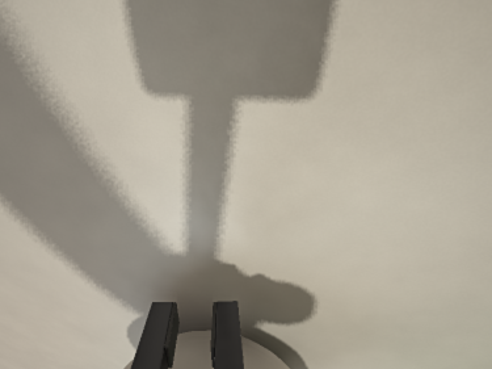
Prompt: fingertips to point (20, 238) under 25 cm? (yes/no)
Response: yes

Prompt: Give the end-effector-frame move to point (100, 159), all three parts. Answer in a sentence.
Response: The arm brings its fingertips to point (100, 159) by translating the gripper 3.6 cm left, 5.6 cm up and 2.6 cm forward.

